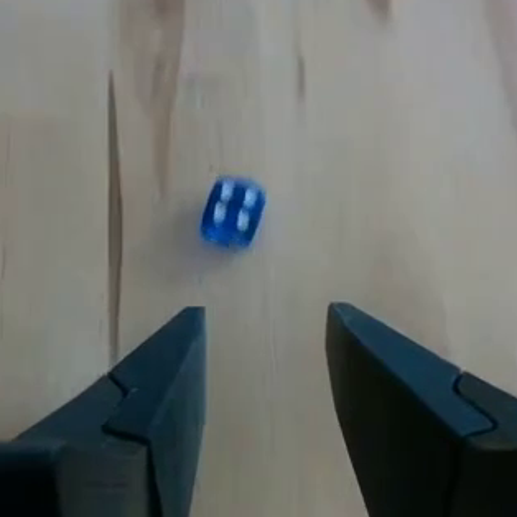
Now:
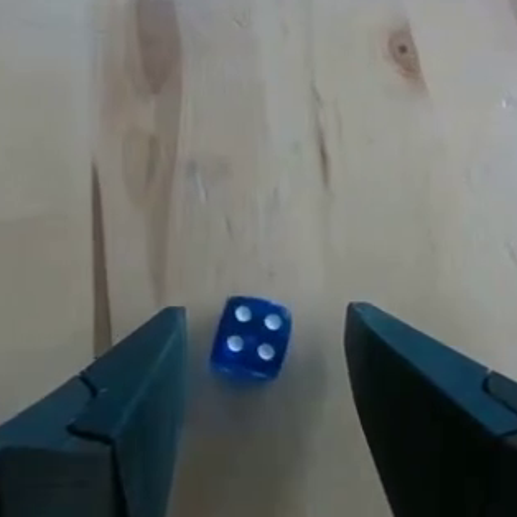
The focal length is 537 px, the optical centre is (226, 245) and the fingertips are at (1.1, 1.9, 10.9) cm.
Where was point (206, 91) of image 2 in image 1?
[205, 17]
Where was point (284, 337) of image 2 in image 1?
[258, 212]
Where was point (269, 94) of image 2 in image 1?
[258, 22]
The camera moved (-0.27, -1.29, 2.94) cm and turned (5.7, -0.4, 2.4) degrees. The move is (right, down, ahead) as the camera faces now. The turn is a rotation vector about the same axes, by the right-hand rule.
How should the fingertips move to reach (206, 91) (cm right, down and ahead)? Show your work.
Match in image 1: (205, 17)
Lens distortion: small, but the parallax is too slight for a reliable depth
Estimated depth ~ 13.7 cm
Right of the camera = (x - centre x) * depth / focal length = (206 - 226) * 13.7 / 537 = -0.5 cm
Down from the camera = (y - centre y) * depth / focal length = (91 - 245) * 13.7 / 537 = -3.9 cm
Offset = (right, down, depth) - fingertips = (-0.5, -3.9, 13.7) - (1.1, 1.9, 10.9) = (-1.6, -5.8, 2.8) cm
Between the fingers? no
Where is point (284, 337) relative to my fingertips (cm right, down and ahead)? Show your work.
Match in image 1: (258, 212)
Lens distortion: small
With the camera's turn undone = (258, 212) rotated by (-5.7, 0.4, -2.4) degrees = (261, 264)
Disparity in y = 264 - 337 = -73 px
Pixels from centre = 264 - 245 = 19 px
Depth = (focal length * move down - pixels from centre * move ahead) / disparity = (537 * (-1.29) - 19 * 2.94) / (-73) = (-692.73 - 55.86) / (-73) = -748.59 / (-73) = 10.3 cm
Right of the camera = (x - centre x) * depth / focal length = (284 - 226) * 10.3 / 537 = 1.1 cm
Down from the camera = (y - centre y) * depth / focal length = (337 - 245) * 10.3 / 537 = 1.8 cm
Offset = (right, down, depth) - fingertips = (1.1, 1.8, 10.3) - (1.1, 1.9, 10.9) = (0.0, -0.1, -0.6) cm
Between the fingers? yes
